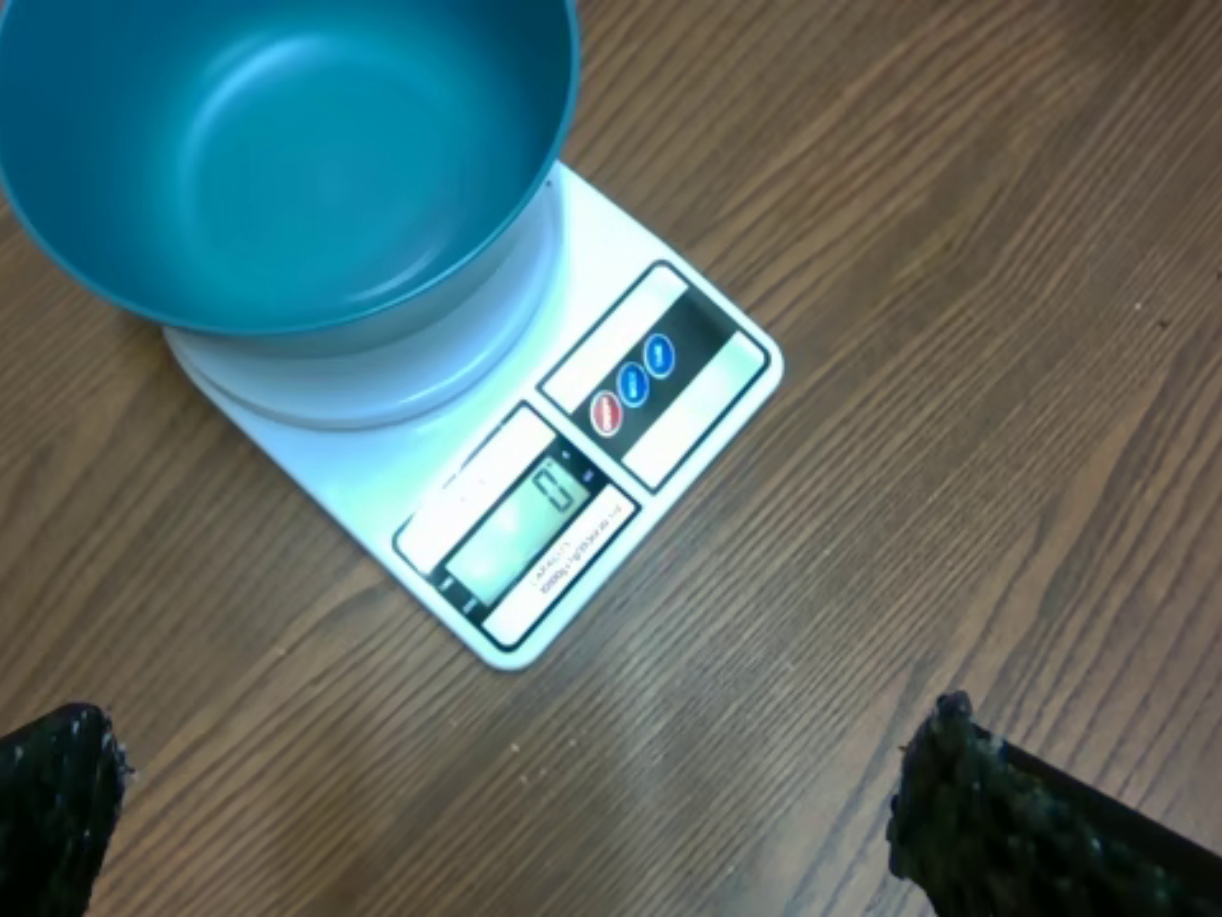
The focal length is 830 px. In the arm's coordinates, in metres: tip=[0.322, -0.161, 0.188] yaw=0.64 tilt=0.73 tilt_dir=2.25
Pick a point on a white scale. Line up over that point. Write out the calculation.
White scale: at (584, 447)
Spot straight below the gripper: (537, 713)
Gap right in the image: about 0.017 m
Gap up in the image: about 0.088 m
Image right, in the arm's axes = (cos(yaw), sin(yaw)) = (cos(0.64), sin(0.64)) = (0.802, 0.597)
Image up, in the arm's axes = (-sin(yaw), cos(yaw)) = (-0.597, 0.802)
Move = gap right * image right + gap up * image up = 0.017 * (0.802, 0.597) + 0.088 * (-0.597, 0.802) = (-0.039, 0.081) m
Goal = tip + move = (0.322, -0.161) + (-0.039, 0.081) = (0.283, -0.080) m
Length of the move = sqrt((-0.039)^2 + 0.081^2) = 0.090 m
Already lined up (within 0.02 m)? 0.090 >= 0.02, so no
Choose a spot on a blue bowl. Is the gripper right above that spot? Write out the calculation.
Blue bowl: at (278, 166)
Spot straight below the gripper: (537, 713)
Gap right in the image: about -0.089 m
Gap up in the image: about 0.182 m
Image right, in the arm's axes = (cos(yaw), sin(yaw)) = (cos(0.64), sin(0.64)) = (0.802, 0.597)
Image up, in the arm's axes = (-sin(yaw), cos(yaw)) = (-0.597, 0.802)
Move = gap right * image right + gap up * image up = -0.089 * (0.802, 0.597) + 0.182 * (-0.597, 0.802) = (-0.180, 0.093) m
Goal = tip + move = (0.322, -0.161) + (-0.180, 0.093) = (0.142, -0.068) m
Length of the move = sqrt((-0.180)^2 + 0.093^2) = 0.203 m
Lined up (within 0.02 m)? 0.203 >= 0.02, so no
